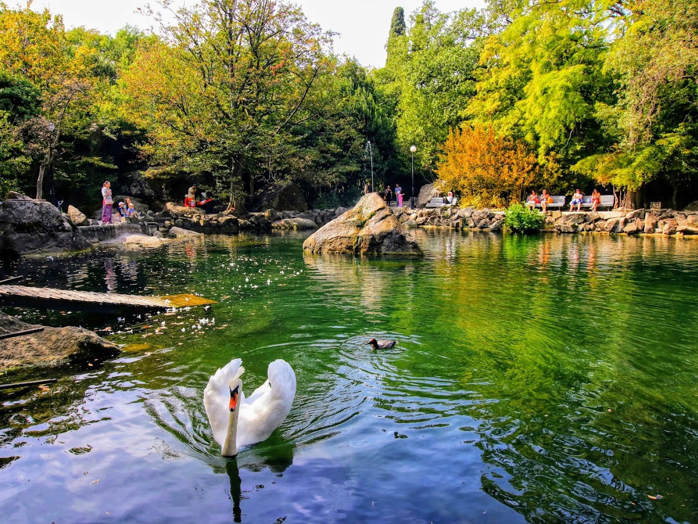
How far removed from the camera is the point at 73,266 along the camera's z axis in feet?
51.7

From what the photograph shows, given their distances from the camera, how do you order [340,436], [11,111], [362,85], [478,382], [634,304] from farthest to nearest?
[362,85] > [11,111] > [634,304] > [478,382] > [340,436]

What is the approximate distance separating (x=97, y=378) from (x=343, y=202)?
43819 mm

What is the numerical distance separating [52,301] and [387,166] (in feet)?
147

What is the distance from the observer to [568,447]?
4562 millimetres

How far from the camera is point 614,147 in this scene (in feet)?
95.1

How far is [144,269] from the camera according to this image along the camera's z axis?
15457 millimetres

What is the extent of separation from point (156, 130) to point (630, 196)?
30.0 meters

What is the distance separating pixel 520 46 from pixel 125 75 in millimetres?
26302

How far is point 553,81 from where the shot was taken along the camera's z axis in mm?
29759

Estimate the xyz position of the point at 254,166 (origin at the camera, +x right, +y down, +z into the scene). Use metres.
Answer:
(-6.83, -6.84, 35.79)

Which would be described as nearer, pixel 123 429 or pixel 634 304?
pixel 123 429

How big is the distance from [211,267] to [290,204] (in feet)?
87.9

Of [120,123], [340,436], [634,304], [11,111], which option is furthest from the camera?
[120,123]

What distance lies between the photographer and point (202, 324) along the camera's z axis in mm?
8812

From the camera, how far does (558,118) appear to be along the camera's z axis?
2996 centimetres

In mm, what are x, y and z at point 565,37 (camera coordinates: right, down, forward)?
(13332, -13791, 31139)

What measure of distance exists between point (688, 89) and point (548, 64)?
1014cm

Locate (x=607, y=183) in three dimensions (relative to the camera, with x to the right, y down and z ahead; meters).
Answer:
(16.84, -5.12, 33.08)

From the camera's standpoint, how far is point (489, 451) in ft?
14.9

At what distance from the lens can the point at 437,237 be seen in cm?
2691

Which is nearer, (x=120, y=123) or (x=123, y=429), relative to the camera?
(x=123, y=429)

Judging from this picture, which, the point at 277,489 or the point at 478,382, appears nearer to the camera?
the point at 277,489
